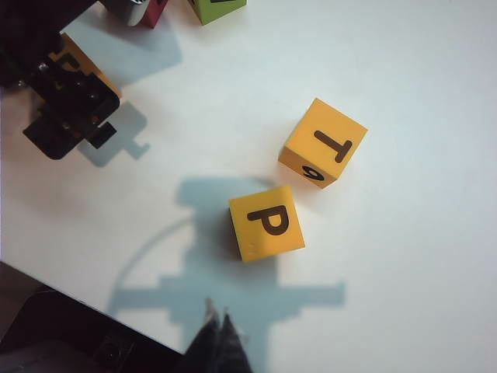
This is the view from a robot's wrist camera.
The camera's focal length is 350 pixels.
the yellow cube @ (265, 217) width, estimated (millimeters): 49
